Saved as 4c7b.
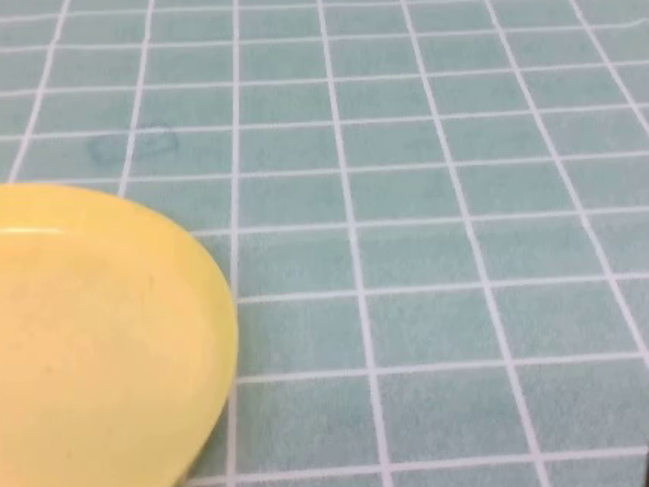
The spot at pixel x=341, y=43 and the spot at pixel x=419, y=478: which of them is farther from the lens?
The spot at pixel x=341, y=43
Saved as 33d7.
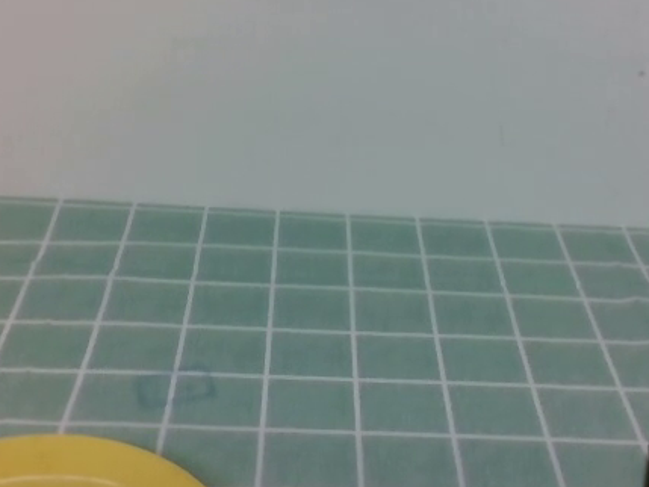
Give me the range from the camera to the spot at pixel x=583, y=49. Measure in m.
~0.567 metres
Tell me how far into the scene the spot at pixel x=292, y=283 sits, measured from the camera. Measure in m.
~0.561 metres
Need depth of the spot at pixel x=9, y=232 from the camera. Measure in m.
~0.586 metres
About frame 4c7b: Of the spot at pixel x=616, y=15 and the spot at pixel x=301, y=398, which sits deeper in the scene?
The spot at pixel x=616, y=15
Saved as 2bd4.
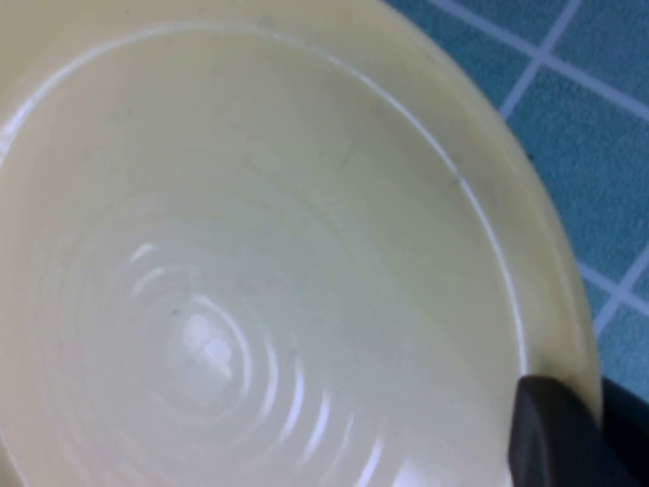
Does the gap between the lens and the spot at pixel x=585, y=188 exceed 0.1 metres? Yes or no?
Yes
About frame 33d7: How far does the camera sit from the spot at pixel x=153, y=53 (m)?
~0.566 metres
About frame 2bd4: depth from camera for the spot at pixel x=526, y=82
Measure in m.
~0.164 metres
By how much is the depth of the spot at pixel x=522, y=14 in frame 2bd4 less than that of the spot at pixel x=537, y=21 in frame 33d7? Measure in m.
0.394 metres
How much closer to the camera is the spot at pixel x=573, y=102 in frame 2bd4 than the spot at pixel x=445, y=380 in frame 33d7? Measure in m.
0.336 metres
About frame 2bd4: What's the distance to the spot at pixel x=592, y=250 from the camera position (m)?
~0.162 metres
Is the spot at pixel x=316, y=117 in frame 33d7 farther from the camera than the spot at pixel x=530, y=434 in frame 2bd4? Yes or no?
Yes
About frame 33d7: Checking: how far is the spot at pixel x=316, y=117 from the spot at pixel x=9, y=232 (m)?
~0.208 metres
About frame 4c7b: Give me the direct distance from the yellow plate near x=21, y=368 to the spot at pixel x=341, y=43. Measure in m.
~0.260 metres
